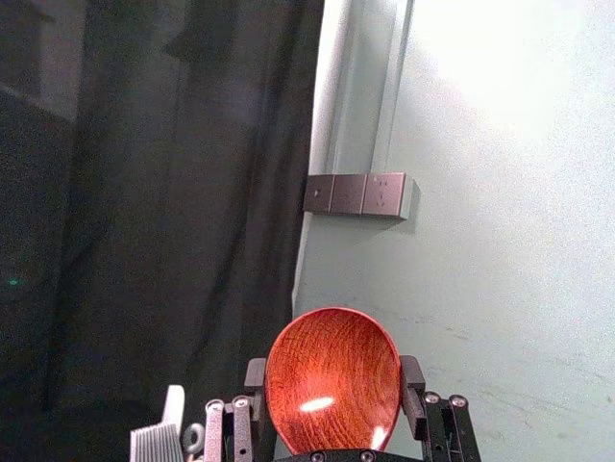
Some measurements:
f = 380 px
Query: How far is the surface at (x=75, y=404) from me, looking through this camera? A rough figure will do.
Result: ~73 centimeters.
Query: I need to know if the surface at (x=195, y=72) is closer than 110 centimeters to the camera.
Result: Yes.
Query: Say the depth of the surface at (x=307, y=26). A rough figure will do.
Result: ~92 centimeters.
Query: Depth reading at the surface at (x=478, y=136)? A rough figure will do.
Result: ~68 centimeters.
